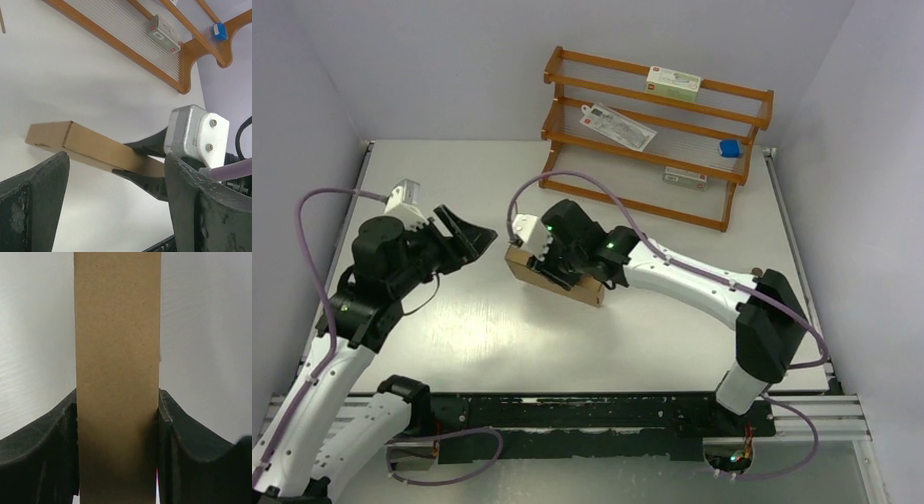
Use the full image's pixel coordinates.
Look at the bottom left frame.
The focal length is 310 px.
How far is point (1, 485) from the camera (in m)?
0.05
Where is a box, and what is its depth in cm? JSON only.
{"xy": [117, 329], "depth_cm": 10.7}
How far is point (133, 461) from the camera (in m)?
0.12
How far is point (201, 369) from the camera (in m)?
0.30
